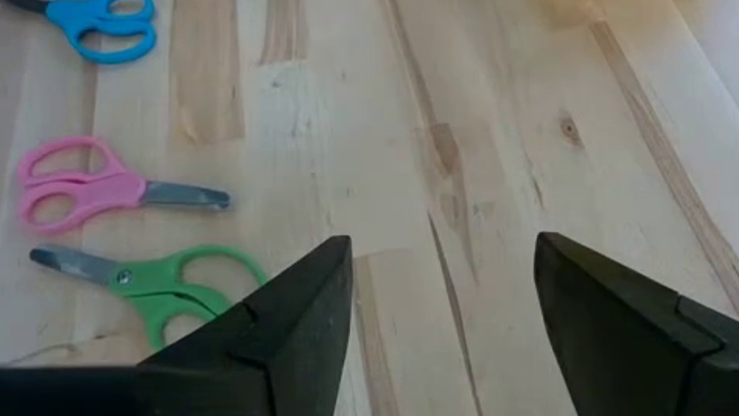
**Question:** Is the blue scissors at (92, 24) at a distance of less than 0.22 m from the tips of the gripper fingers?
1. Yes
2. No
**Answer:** 2

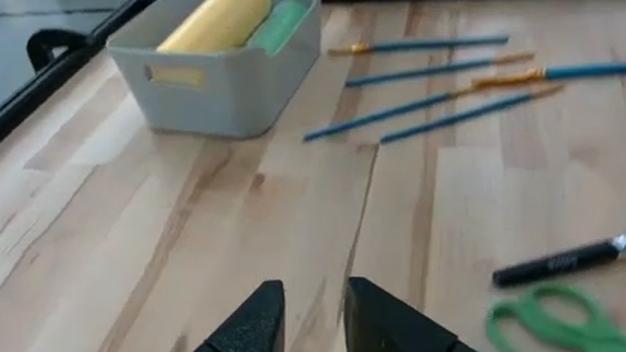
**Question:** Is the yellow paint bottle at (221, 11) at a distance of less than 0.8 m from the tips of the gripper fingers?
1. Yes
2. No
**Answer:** 1

